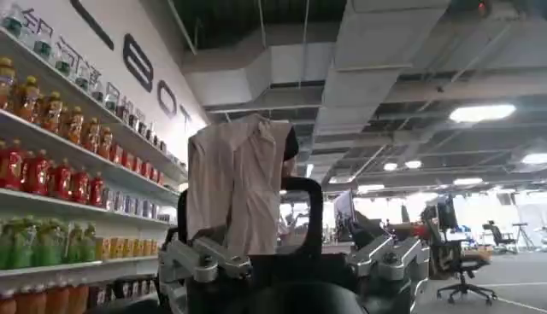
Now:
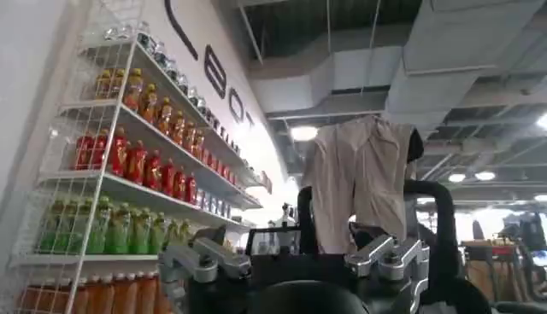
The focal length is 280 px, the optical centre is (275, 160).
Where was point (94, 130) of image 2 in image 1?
out of view
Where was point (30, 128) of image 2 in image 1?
out of view
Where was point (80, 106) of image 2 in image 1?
out of view
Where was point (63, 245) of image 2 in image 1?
out of view
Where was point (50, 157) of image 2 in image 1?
out of view
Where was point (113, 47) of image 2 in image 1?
out of view
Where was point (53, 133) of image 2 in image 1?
out of view
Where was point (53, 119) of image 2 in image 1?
out of view
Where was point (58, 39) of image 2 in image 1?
out of view
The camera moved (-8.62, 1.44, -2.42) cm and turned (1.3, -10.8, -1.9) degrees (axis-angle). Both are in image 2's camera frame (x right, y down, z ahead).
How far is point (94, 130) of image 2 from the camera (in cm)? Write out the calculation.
In image 1: out of view, so can't triangulate
Depth ≈ 101.7 cm
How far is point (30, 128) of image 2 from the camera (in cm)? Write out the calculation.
In image 1: out of view, so can't triangulate
Depth ≈ 93.0 cm
